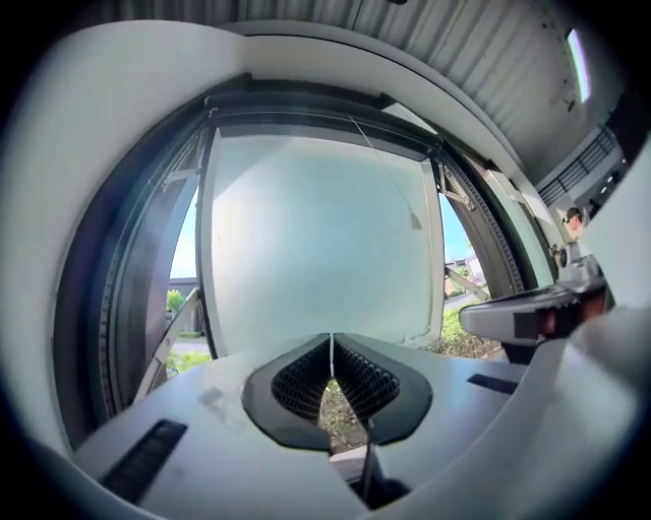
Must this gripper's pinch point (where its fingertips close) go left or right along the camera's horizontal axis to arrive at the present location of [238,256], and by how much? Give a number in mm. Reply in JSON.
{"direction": "left", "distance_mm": 244}

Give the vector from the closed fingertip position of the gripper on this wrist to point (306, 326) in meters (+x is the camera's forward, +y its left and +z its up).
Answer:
(0.306, 0.069, -0.139)

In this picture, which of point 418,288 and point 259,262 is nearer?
point 259,262

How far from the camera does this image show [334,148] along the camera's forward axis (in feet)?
1.458

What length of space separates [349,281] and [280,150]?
45.4 cm

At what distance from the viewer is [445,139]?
43.6cm

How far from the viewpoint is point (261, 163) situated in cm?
38.7

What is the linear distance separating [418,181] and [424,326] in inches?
23.57

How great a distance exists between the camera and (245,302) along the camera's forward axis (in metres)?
0.375

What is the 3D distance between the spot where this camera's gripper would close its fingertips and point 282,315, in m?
0.335

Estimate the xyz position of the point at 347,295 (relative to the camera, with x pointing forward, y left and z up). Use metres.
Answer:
(0.451, -0.058, -0.107)

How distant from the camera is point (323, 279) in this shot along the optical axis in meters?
0.432

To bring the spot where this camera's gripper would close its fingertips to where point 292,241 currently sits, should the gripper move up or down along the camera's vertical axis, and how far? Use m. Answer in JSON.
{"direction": "up", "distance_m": 0.103}

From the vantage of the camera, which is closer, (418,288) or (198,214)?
(198,214)

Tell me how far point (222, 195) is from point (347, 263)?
1.341ft

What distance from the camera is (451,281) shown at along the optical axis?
487mm

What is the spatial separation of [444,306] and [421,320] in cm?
10.4

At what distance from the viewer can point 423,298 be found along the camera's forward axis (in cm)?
53.7

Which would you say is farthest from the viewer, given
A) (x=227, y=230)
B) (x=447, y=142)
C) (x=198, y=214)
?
(x=447, y=142)

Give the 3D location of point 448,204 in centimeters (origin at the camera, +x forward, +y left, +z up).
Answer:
(48.9, -46.6, 21.4)

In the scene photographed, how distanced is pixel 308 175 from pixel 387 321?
539mm

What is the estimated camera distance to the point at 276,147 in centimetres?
39.7

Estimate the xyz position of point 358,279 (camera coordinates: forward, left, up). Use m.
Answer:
(0.460, -0.093, -0.062)

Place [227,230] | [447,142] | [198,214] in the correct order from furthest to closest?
[447,142]
[227,230]
[198,214]

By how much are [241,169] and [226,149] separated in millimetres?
94

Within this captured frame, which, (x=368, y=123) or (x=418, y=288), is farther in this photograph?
(x=418, y=288)

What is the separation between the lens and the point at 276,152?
397 mm
